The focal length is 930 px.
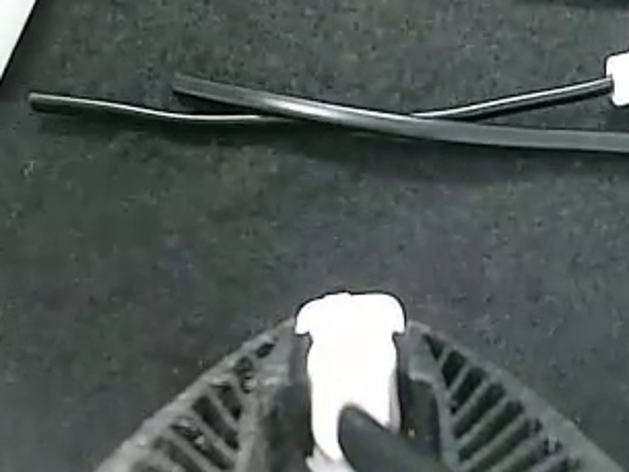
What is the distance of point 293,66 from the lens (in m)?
0.224

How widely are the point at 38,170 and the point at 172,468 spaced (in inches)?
5.33

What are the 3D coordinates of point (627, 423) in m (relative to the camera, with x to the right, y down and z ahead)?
(0.065, 0.039, 0.189)

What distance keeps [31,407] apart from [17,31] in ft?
0.286

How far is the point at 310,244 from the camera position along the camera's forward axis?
0.209 m

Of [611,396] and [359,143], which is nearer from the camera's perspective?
[611,396]

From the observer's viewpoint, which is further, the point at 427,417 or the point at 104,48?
the point at 104,48

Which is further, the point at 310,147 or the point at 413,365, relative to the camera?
the point at 310,147

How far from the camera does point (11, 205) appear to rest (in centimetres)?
21.9

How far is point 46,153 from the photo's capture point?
0.730 feet

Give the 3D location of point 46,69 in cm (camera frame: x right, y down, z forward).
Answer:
(-6.2, -3.9, 22.9)

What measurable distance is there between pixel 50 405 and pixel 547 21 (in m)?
0.142

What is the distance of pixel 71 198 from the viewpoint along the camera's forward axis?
21.8 cm

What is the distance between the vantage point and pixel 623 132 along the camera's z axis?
0.211 metres

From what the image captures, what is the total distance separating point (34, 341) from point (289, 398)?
10.8 cm

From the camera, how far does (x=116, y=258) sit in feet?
0.698

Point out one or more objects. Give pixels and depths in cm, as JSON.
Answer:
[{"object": "plug", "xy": [345, 339], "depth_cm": 12.7}]

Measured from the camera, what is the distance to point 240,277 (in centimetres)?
20.8
